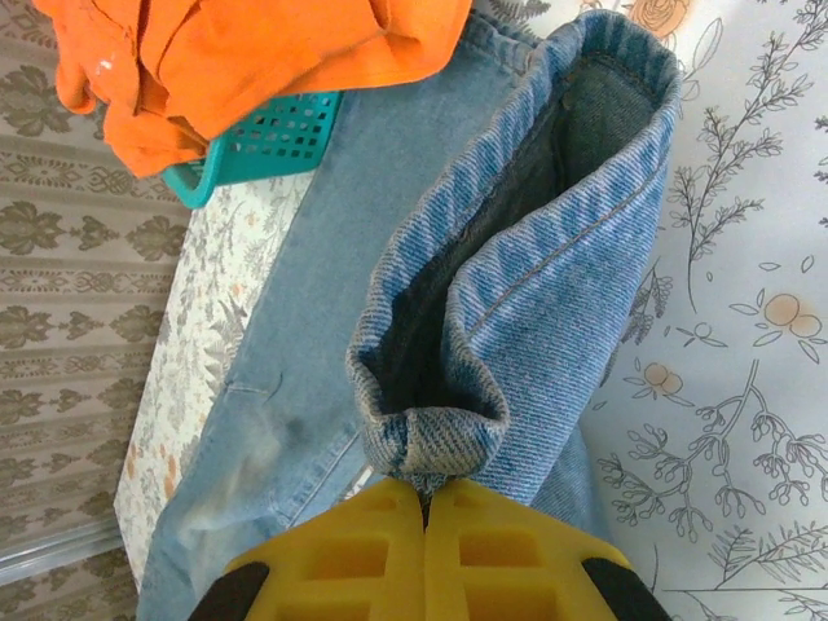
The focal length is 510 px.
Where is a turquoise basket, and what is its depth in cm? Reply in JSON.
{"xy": [280, 141], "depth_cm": 36.4}
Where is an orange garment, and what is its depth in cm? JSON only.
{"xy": [179, 67], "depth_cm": 28.2}
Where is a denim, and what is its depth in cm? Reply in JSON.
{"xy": [496, 132], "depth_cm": 11.6}
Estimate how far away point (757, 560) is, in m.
0.21
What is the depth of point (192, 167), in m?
0.38
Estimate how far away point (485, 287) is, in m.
0.11
